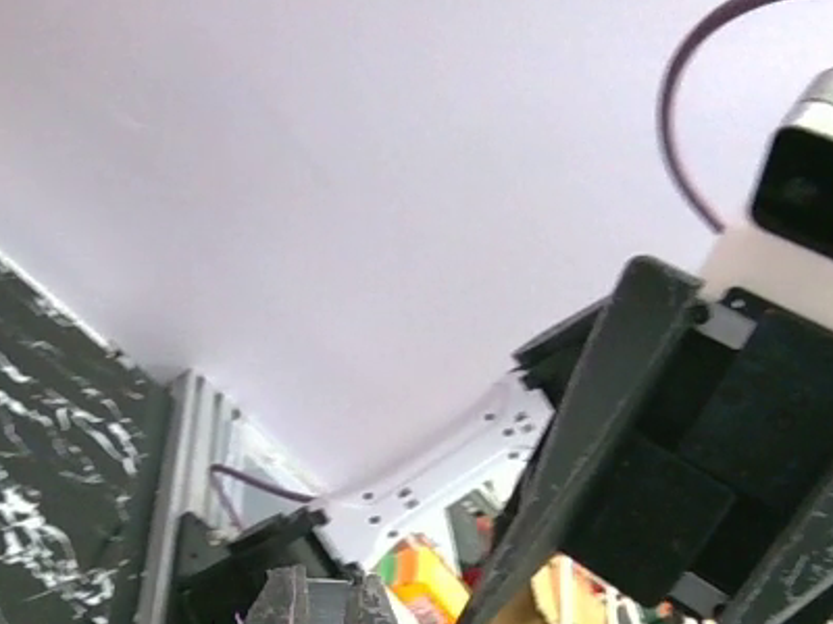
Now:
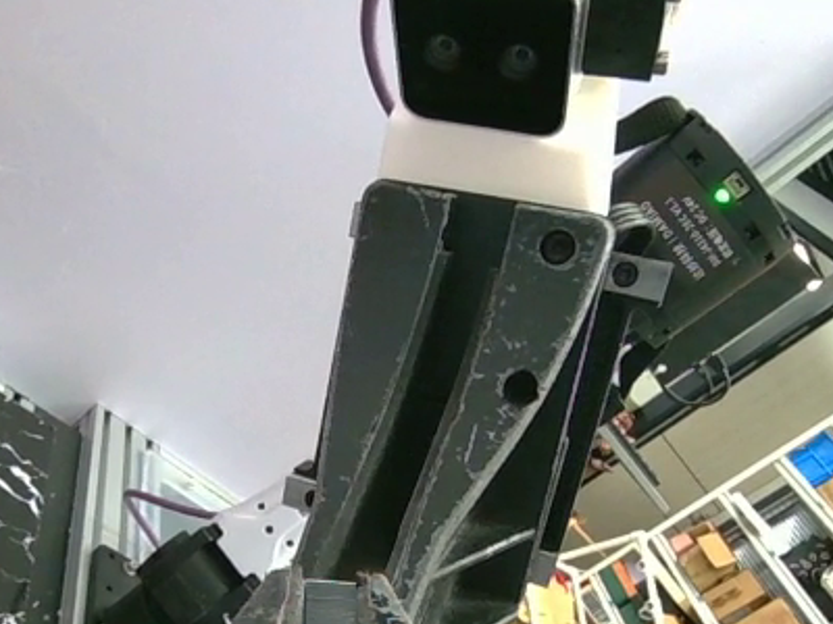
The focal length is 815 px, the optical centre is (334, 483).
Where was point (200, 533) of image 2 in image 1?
[303, 517]
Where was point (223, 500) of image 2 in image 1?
[301, 480]
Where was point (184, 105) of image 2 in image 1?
[326, 82]
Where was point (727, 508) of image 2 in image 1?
hidden
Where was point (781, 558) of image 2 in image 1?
hidden
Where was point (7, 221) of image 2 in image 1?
[134, 179]
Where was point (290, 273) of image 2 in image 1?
[402, 262]
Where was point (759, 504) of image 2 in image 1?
hidden
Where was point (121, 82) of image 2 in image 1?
[268, 52]
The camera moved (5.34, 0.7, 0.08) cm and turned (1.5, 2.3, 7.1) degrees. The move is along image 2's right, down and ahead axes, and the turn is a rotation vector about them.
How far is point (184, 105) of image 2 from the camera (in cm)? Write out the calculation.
In image 1: (326, 82)
Lens distortion: small
Corrected for the turn = (326, 82) rotated by (-1.5, -2.3, -7.1) degrees = (246, 113)
Shift in x = 246 - 184 = 62 px
Pixels from centre = 246 - 334 = -88 px
Depth = (focal length * move right - pixels from centre * move ahead) / shift = (815 * 5.34 - (-88) * 0.08) / 62 = (4352.1 - (-7.04)) / 62 = 4359.14 / 62 = 70.3 cm
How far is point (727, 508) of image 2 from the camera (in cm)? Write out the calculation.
In image 1: hidden, so can't triangulate
Depth: about 415.6 cm
